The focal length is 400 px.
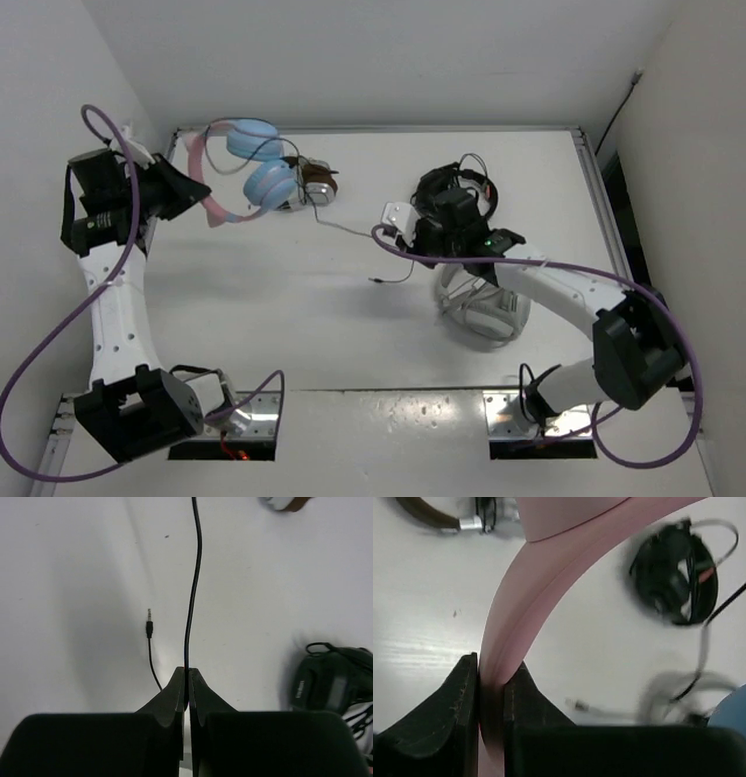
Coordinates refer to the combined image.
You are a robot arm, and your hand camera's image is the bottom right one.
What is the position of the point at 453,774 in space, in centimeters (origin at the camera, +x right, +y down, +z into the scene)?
(-1.7, 2.2, 6.4)

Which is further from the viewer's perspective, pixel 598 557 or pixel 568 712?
pixel 568 712

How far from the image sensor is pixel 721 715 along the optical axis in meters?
0.189

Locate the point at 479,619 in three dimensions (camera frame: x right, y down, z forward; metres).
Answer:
(-0.095, -0.021, 0.462)

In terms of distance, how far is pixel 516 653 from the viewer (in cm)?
11.1

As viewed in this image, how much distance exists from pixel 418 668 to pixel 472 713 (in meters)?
0.342

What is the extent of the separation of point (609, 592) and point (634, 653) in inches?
4.18

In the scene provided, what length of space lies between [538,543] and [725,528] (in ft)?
2.788

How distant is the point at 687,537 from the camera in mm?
654

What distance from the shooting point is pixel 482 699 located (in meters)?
0.117

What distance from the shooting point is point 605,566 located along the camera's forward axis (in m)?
0.607

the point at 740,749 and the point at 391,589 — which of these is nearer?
the point at 740,749

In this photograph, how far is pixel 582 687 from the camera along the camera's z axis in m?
0.566

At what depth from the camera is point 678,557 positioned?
2.063ft

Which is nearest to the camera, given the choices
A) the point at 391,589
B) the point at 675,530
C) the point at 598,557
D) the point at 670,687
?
the point at 598,557

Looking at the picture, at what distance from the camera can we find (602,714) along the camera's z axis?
0.590 m

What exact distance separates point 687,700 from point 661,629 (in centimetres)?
13.7
